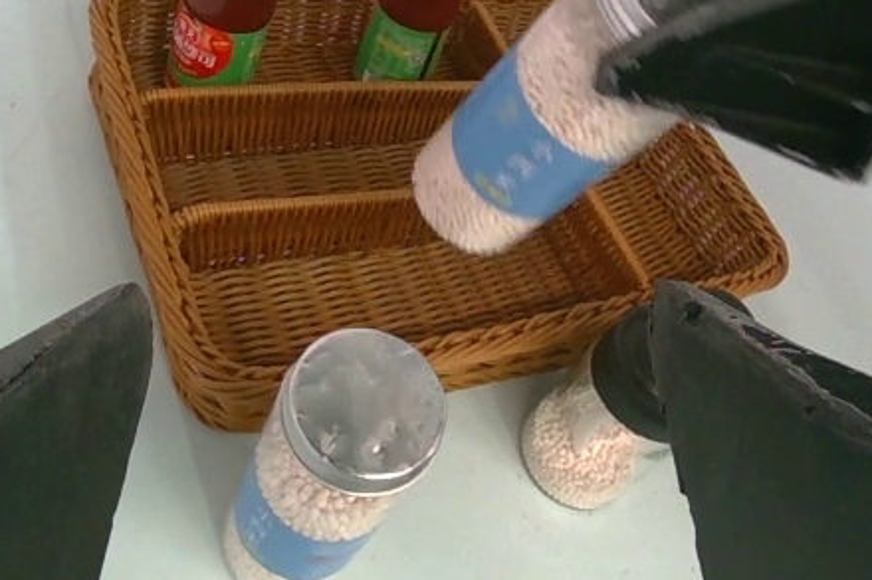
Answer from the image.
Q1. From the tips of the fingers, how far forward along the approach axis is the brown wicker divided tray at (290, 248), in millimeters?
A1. 204mm

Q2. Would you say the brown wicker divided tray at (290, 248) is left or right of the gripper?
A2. left

